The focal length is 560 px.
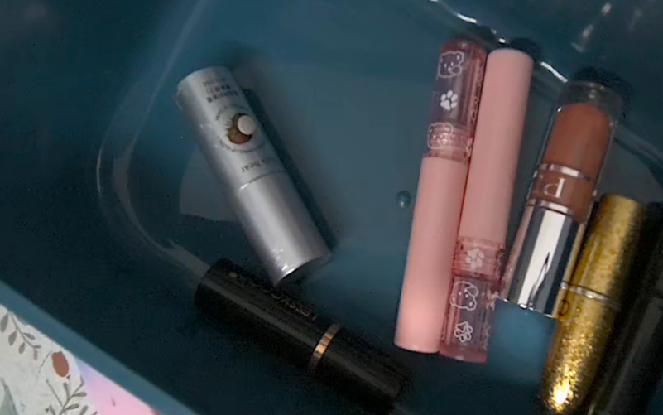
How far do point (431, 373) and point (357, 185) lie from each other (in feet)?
0.237

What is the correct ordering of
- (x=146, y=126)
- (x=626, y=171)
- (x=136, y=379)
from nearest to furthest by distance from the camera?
1. (x=136, y=379)
2. (x=626, y=171)
3. (x=146, y=126)

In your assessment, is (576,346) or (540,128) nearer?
(576,346)

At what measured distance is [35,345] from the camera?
0.810 ft

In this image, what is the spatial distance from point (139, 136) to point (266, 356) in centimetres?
9.5

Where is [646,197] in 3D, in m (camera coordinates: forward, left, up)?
(0.187, -0.115, 0.004)

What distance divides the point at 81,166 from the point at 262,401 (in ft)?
0.364

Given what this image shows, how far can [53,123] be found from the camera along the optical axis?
22.0cm

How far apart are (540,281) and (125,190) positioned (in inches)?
6.34

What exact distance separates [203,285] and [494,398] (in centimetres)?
11.1

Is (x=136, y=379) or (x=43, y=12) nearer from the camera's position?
(x=136, y=379)

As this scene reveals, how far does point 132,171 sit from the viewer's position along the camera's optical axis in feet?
0.788

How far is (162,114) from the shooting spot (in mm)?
240

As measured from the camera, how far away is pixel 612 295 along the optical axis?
173 millimetres

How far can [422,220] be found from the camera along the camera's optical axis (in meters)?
0.196

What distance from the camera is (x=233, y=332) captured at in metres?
0.212

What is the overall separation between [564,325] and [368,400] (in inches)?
2.84

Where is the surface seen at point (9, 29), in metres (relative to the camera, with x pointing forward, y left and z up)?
(0.197, 0.091, 0.047)

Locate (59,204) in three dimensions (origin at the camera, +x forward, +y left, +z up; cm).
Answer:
(22.4, 9.2, -0.1)

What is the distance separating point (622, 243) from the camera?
0.174 metres

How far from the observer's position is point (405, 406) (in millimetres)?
200

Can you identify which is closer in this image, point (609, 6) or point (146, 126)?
point (609, 6)

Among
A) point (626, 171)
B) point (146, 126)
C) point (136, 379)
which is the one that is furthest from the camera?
point (146, 126)
